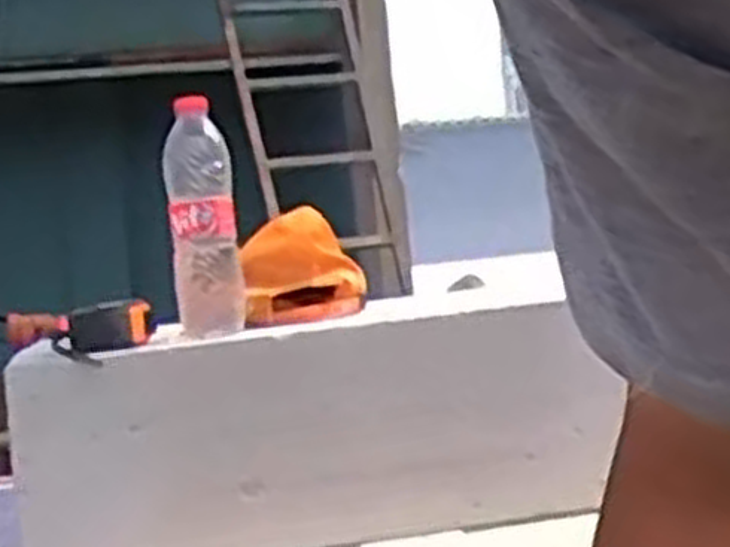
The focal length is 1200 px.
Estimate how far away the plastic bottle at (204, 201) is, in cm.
113.8
